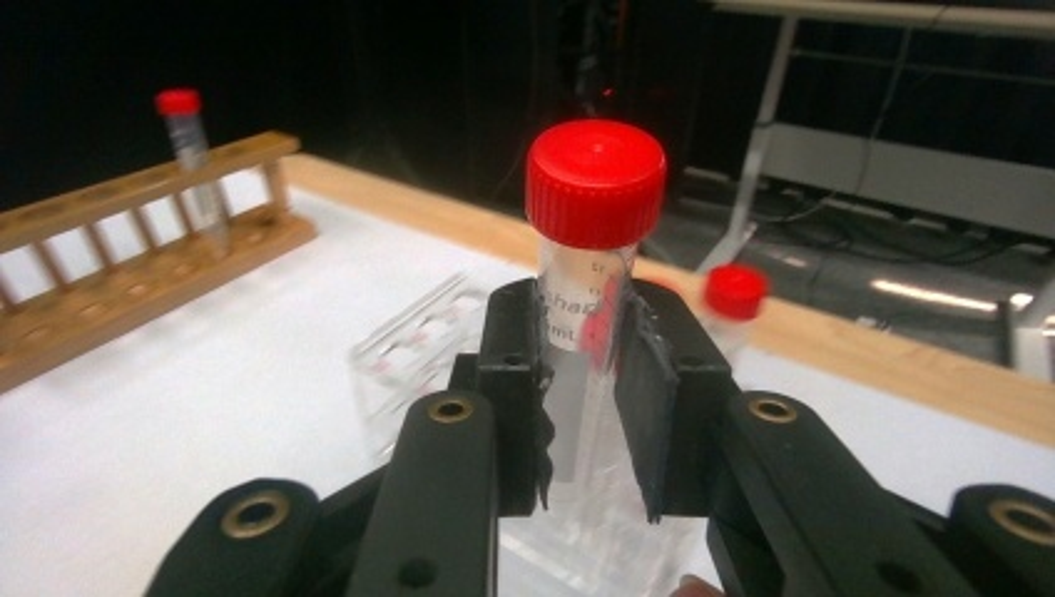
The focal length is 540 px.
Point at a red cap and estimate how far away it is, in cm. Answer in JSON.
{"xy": [595, 157], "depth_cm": 6.6}
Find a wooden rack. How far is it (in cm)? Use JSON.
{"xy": [60, 322], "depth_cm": 34.1}
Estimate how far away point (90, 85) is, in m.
1.01
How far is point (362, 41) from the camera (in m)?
1.45
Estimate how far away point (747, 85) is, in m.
1.55
